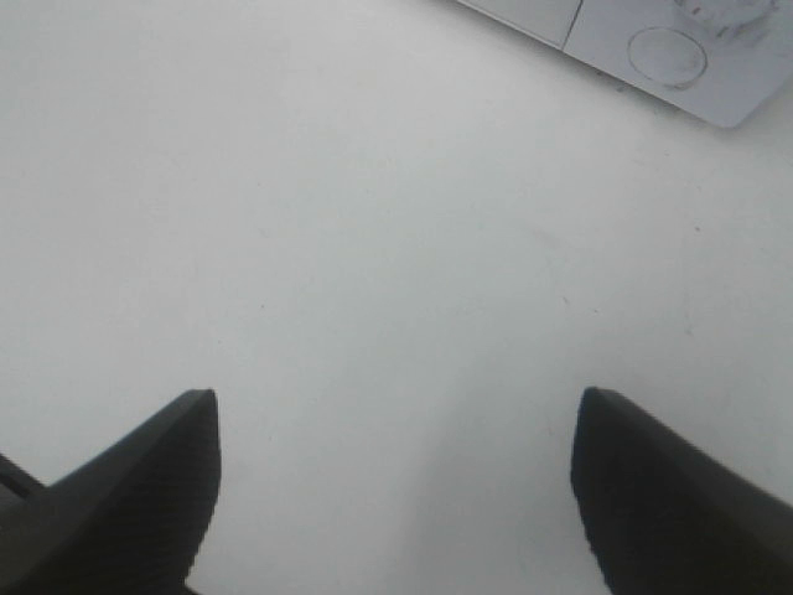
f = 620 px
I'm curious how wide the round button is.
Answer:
0.036 m
